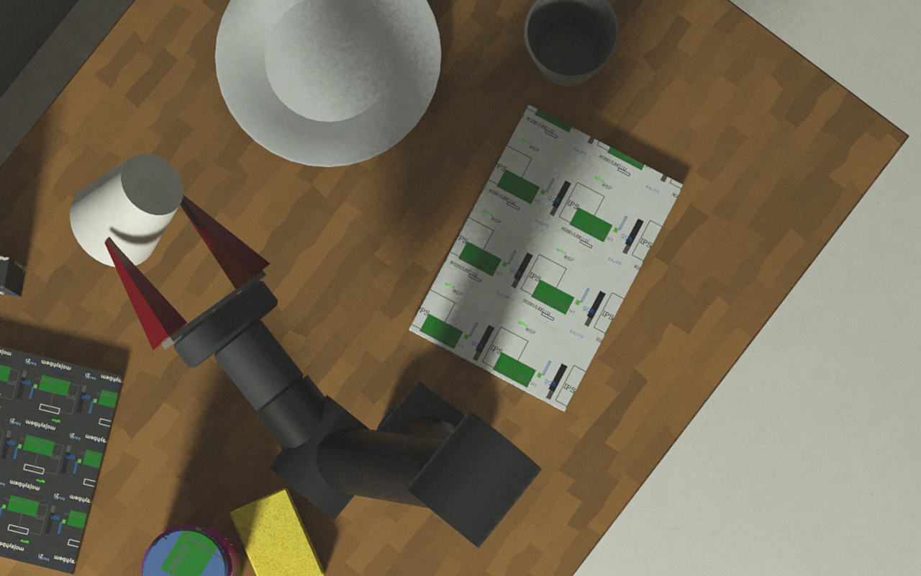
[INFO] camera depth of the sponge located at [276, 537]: 2.42 m
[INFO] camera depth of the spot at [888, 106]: 3.33 m
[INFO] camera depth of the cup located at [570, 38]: 2.49 m
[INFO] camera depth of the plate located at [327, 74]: 2.48 m
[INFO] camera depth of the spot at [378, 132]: 2.47 m
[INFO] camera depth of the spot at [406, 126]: 2.46 m
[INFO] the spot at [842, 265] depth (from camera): 3.31 m
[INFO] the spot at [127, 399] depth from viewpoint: 2.46 m
